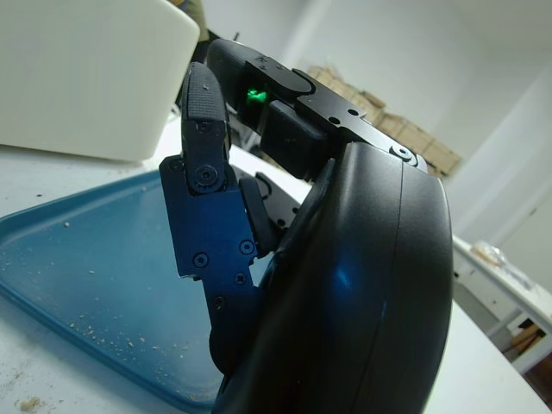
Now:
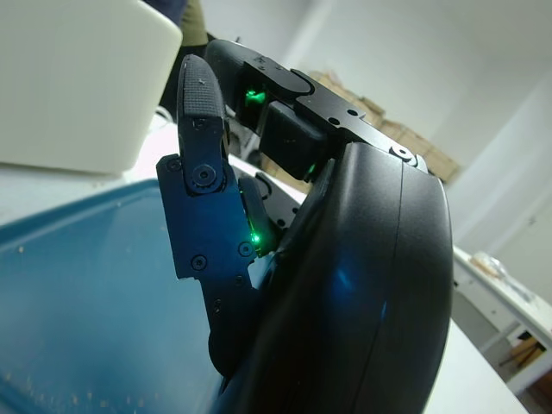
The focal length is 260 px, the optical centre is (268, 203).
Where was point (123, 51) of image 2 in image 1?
[146, 46]
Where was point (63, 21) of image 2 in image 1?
[94, 18]
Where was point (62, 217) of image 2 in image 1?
[97, 198]
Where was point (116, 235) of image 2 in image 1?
[144, 215]
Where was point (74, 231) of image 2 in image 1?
[108, 210]
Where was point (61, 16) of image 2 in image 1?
[93, 13]
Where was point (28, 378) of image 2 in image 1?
[87, 326]
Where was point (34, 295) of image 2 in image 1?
[84, 261]
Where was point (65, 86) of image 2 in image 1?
[94, 79]
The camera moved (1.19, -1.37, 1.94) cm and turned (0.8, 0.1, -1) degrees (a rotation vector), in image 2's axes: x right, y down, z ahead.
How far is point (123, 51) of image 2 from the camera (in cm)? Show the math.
In image 1: (146, 46)
Lens distortion: small
Without the rotation = (146, 46) rotated by (-0.8, -0.1, 1) degrees = (149, 49)
Parallax in x = 149 - 123 = 26 px
Pixels from centre = 149 - 268 = -119 px
Depth = (focal length * move right - pixels from centre * move ahead) / parallax = (260 * 1.19 - (-119) * 1.94) / 26 = (309.4 - (-230.86)) / 26 = 540.26 / 26 = 20.8 cm
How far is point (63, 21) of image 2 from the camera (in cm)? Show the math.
In image 1: (94, 18)
Lens distortion: too large to triangulate
Depth ~ 17.1 cm
